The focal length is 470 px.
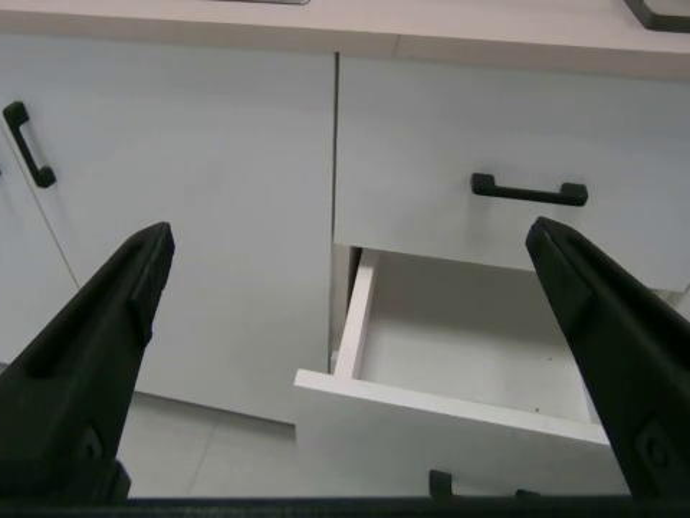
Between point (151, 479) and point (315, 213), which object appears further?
point (151, 479)

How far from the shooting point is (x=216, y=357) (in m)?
0.724

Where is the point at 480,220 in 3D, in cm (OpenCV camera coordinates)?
(13.9, -3.9, 49.6)

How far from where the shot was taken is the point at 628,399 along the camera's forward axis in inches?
3.65

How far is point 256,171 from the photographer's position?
49.8cm

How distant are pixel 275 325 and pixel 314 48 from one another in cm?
37.9

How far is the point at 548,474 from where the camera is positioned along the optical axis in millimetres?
425

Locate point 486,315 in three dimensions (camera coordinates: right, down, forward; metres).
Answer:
(0.206, 0.084, 0.704)

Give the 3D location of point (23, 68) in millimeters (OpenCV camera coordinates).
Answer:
(-330, -195, 467)

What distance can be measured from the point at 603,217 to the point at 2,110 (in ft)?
2.115

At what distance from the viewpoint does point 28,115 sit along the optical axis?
0.502 meters

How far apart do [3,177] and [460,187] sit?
55.0cm

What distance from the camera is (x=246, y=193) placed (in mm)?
518

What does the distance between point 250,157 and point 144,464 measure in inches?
25.91

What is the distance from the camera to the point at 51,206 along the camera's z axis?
58.3 centimetres

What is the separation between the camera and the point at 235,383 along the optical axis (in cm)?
76.3

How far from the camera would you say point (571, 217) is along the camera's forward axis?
1.567 feet

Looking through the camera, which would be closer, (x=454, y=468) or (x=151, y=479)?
(x=454, y=468)

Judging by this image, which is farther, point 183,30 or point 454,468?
point 454,468

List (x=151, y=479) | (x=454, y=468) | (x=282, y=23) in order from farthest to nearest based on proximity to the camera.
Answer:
(x=151, y=479) → (x=454, y=468) → (x=282, y=23)

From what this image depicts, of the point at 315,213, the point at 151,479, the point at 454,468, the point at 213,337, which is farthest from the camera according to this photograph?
the point at 151,479

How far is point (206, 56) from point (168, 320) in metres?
0.402

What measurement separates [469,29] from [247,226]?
305mm
